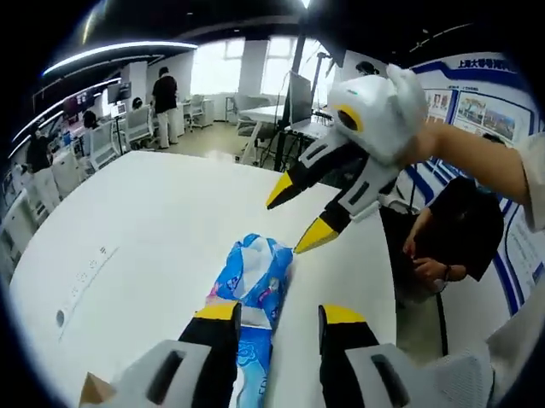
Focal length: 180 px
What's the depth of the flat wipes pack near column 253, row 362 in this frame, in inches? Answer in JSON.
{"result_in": 5.4}
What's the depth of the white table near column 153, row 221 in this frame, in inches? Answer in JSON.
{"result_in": 13.6}
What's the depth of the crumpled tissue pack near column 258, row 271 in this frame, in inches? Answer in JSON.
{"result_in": 8.5}
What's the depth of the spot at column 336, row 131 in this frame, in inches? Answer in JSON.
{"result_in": 7.0}
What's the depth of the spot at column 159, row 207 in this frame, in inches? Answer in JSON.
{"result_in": 15.2}
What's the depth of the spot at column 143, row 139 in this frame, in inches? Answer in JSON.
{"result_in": 89.2}
